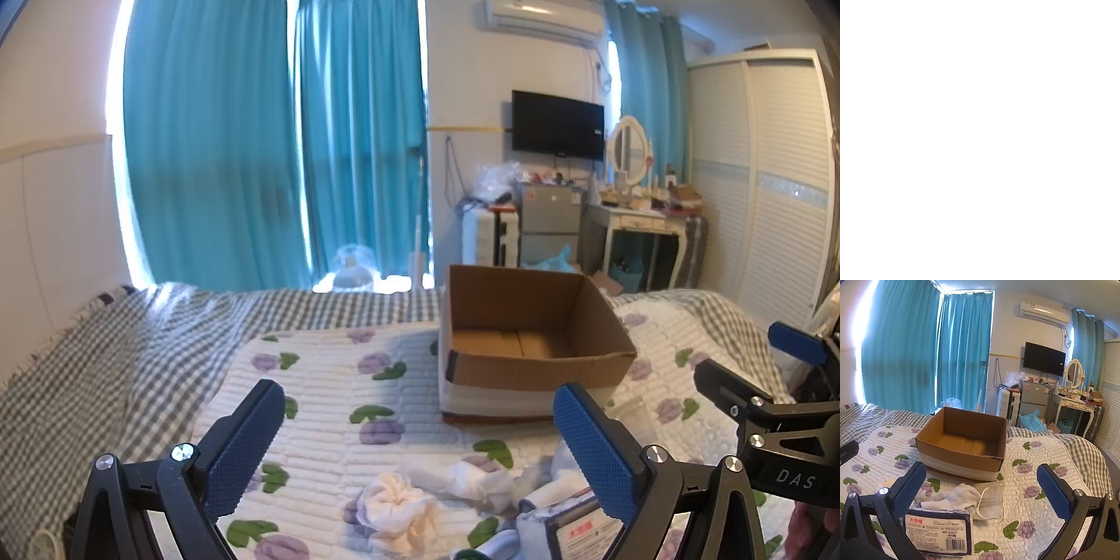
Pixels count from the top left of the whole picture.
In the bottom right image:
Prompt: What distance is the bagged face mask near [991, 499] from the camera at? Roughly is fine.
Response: Roughly 24 cm from the viewpoint.

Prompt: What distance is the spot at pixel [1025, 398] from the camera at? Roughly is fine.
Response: Roughly 176 cm from the viewpoint.

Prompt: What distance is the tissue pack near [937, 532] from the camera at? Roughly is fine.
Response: Roughly 14 cm from the viewpoint.

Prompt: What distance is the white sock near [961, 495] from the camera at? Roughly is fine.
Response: Roughly 23 cm from the viewpoint.

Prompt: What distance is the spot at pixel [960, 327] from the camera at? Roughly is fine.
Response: Roughly 187 cm from the viewpoint.

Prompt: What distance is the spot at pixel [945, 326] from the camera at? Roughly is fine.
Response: Roughly 186 cm from the viewpoint.

